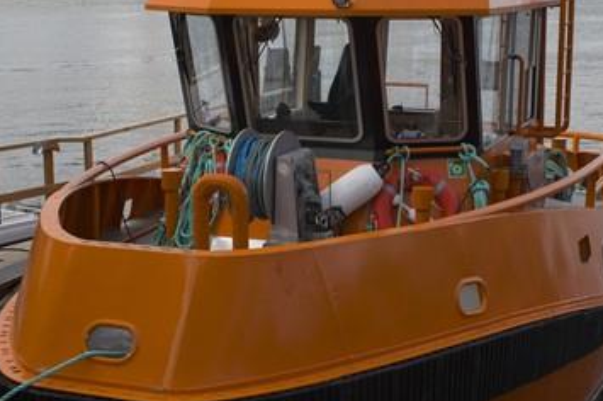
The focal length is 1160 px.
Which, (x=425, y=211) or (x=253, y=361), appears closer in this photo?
(x=253, y=361)

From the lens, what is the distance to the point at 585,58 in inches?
2069

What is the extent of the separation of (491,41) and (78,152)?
2037cm

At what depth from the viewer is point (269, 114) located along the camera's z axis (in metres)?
8.28

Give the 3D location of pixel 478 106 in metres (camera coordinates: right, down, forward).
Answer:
(1.24, -0.66, 8.12)

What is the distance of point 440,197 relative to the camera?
790 cm

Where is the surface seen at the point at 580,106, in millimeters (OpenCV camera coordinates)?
(8426, -2853, 34931)

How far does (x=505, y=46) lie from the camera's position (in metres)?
8.65

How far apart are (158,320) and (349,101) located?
8.02ft

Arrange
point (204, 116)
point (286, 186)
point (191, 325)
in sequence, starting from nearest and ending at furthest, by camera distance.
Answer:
point (191, 325)
point (286, 186)
point (204, 116)

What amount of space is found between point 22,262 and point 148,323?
476 centimetres

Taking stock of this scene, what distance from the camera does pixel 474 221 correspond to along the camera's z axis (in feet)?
23.3

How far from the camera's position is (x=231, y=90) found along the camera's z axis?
8.29 m

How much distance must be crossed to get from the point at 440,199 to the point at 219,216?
1504mm

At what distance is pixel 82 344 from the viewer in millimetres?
6386

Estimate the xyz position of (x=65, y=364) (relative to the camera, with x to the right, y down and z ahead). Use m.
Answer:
(-1.26, 0.88, 6.27)

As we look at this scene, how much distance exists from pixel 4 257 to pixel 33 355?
4.44 metres

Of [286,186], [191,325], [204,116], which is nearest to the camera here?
[191,325]

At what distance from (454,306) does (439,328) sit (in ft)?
0.64

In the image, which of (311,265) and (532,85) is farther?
(532,85)

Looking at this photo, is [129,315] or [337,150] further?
[337,150]

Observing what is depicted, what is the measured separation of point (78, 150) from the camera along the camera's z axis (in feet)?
91.2

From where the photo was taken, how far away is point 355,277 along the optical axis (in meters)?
6.49
